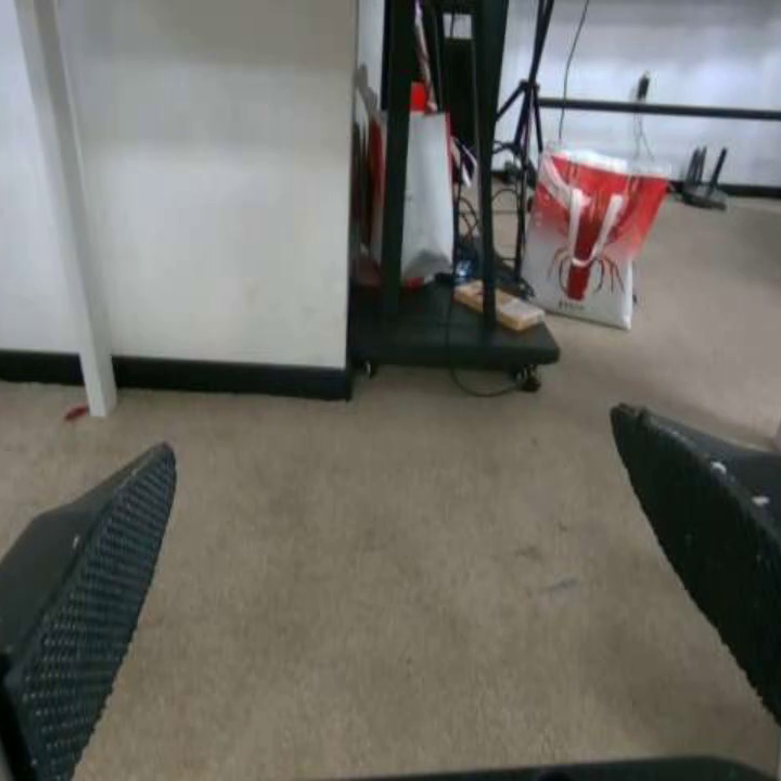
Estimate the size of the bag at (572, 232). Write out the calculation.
True size ≈ 25.3 cm
Endpoints: (531, 224), (640, 246)
Size in pixels = √((640 − 531)² + (246 − 224)²) = 111 px
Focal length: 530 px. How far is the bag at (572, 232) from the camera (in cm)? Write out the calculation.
Depth = focal length × true size / size in pixels = 530 × 25.3 / 111 = 120.8 cm
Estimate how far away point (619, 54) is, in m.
2.612
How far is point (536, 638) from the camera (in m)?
0.605
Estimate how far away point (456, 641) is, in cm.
59.8
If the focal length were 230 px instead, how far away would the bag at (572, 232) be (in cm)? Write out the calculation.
Depth = focal length × true size / size in pixels = 230 × 25.3 / 111 = 52.4 cm
